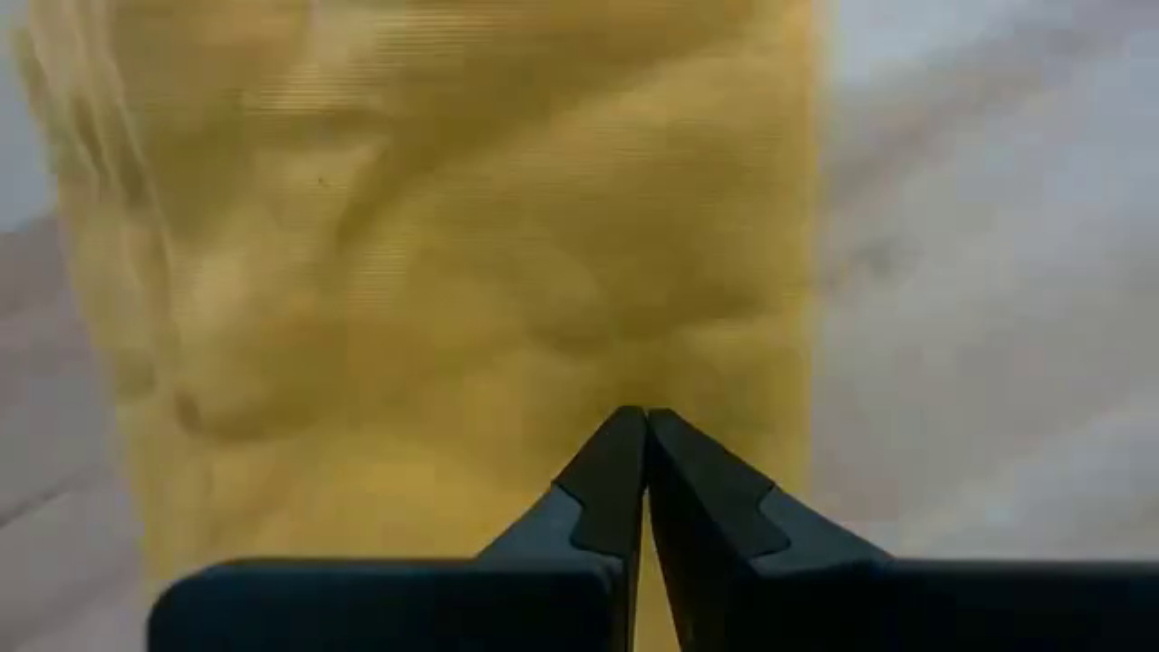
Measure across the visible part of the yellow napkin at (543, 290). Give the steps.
True span ≈ 13.3 cm
Opposite edges: (78, 290), (808, 290)
Span in pixels = 808 - 78 = 730 px
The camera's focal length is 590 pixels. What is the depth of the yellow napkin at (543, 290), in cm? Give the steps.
Depth = focal length * true span / span in pixels = 590 * 13.3 / 730 = 10.7 cm
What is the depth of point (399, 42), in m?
0.095
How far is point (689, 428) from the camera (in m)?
0.094
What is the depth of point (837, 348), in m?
0.117
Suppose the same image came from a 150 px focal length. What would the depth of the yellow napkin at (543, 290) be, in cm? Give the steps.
Depth = focal length * true span / span in pixels = 150 * 13.3 / 730 = 2.7 cm
